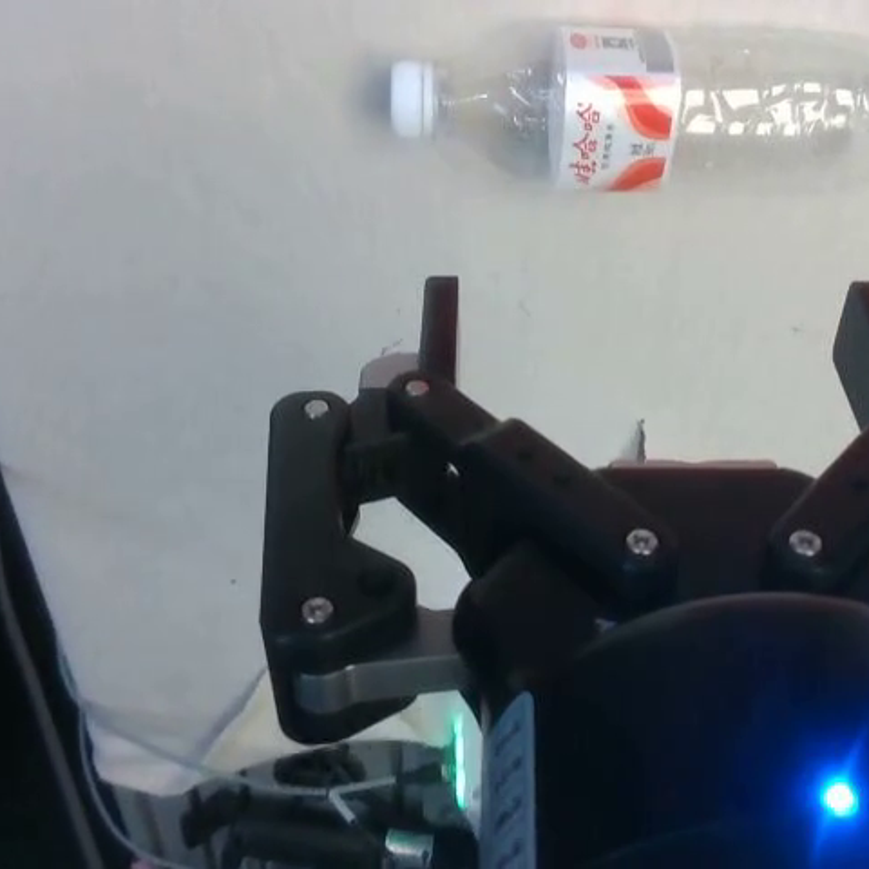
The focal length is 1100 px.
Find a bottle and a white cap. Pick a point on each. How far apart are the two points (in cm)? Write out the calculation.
Bottle: at (582, 107), depth ≈ 46.0 cm
White cap: at (413, 76), depth ≈ 47.1 cm
Gap in the image plane ≈ 7.3 cm
Depth gap = 47.1 - 46.0 = 1.1 cm
Straight-line distance = √(gap in the image plane² + depth gap²) = √(7.3² + 1.1²) = 7.4 cm
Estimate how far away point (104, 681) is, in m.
0.78
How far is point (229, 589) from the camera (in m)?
0.72
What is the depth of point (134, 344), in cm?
59.9
